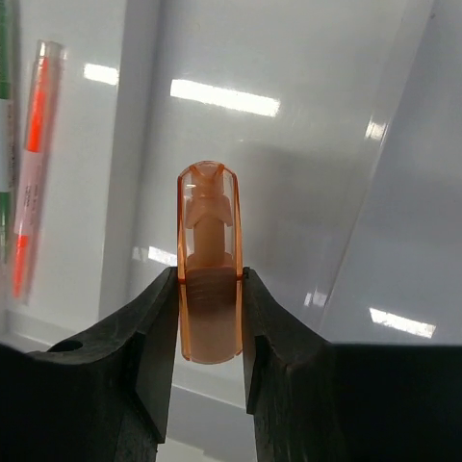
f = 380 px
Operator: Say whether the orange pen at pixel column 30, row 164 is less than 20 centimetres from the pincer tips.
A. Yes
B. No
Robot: A
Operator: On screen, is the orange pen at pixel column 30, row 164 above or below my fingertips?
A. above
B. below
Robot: A
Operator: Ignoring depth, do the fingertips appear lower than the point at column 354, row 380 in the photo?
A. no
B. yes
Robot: A
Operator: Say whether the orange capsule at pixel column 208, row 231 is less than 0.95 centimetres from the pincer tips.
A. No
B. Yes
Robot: A
